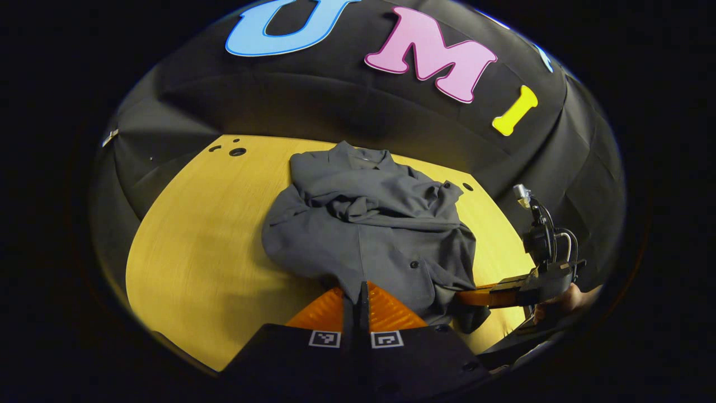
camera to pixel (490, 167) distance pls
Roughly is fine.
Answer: About 0.65 m
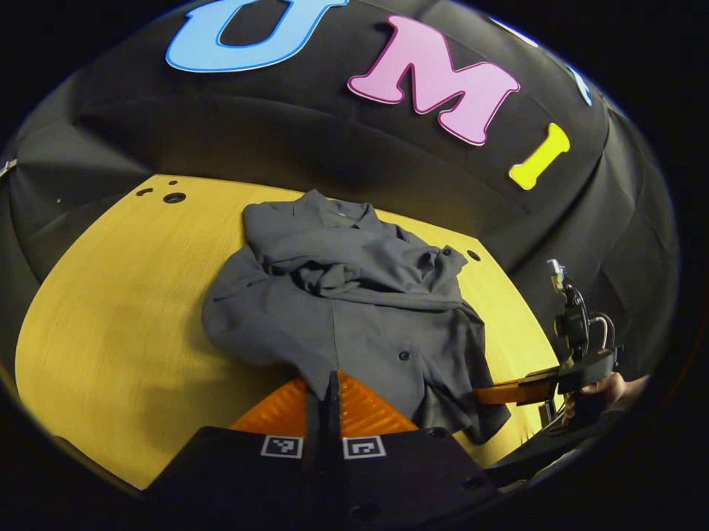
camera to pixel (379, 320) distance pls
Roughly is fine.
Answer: About 0.30 m
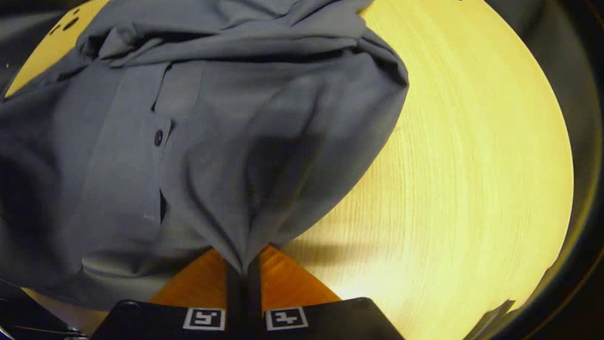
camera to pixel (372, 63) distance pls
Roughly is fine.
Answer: About 0.21 m
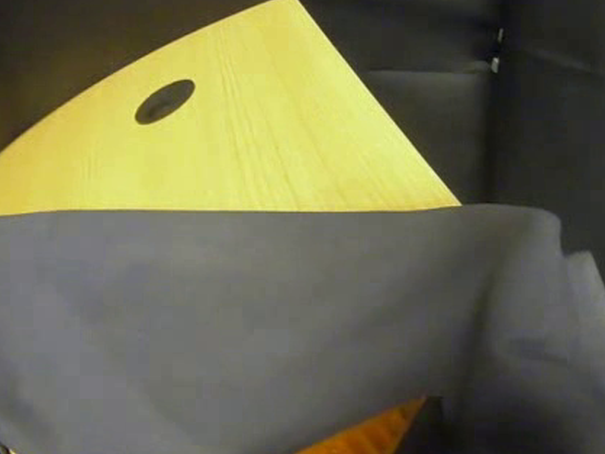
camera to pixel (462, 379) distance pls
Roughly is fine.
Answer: About 0.14 m
